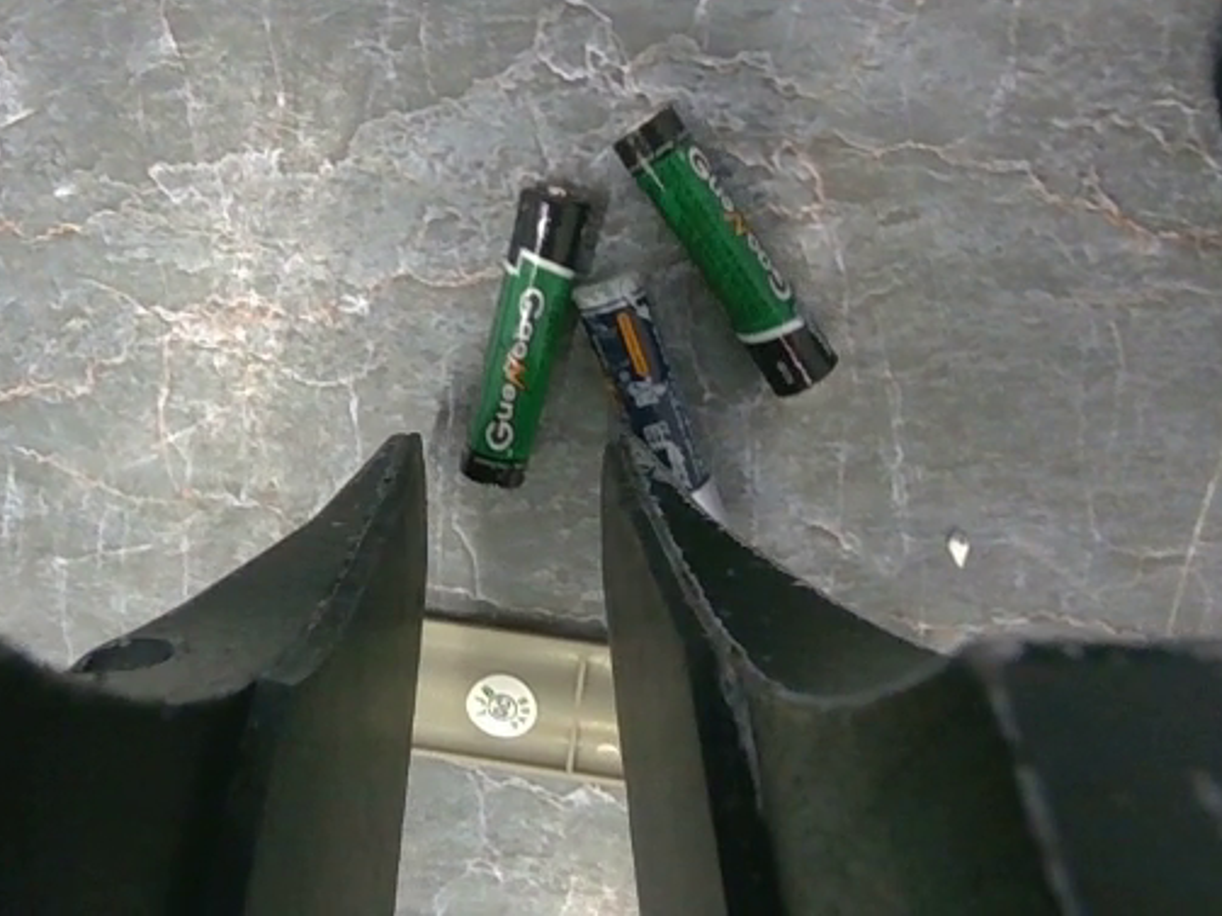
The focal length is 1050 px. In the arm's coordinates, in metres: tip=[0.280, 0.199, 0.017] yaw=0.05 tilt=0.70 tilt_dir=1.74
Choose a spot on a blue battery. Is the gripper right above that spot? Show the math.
Blue battery: at (611, 302)
Spot straight below the gripper: (514, 451)
Gap right in the picture ≈ 0.013 m
Gap up in the picture ≈ 0.022 m
Picture right, in the arm's axes = (cos(yaw), sin(yaw)) = (cos(0.05), sin(0.05)) = (0.999, 0.050)
Picture up, in the arm's axes = (-sin(yaw), cos(yaw)) = (-0.050, 0.999)
Move = gap right × picture right + gap up × picture up = 0.013 × (0.999, 0.050) + 0.022 × (-0.050, 0.999) = (0.012, 0.023) m
New position = tip + move = (0.280, 0.199) + (0.012, 0.023) = (0.292, 0.222) m
Length of the move = √(0.012² + 0.023²) = 0.026 m
Lined up (within 0.02 m)? 0.026 ≥ 0.02, so no
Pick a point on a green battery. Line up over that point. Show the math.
Green battery: at (662, 156)
Spot straight below the gripper: (514, 451)
Gap right in the picture ≈ 0.019 m
Gap up in the picture ≈ 0.042 m
Picture right, in the arm's axes = (cos(yaw), sin(yaw)) = (cos(0.05), sin(0.05)) = (0.999, 0.050)
Picture up, in the arm's axes = (-sin(yaw), cos(yaw)) = (-0.050, 0.999)
Move = gap right × picture right + gap up × picture up = 0.019 × (0.999, 0.050) + 0.042 × (-0.050, 0.999) = (0.017, 0.043) m
New position = tip + move = (0.280, 0.199) + (0.017, 0.043) = (0.297, 0.242) m
Length of the move = √(0.017² + 0.043²) = 0.046 m
Already lined up (within 0.02 m)? 0.046 ≥ 0.02, so no
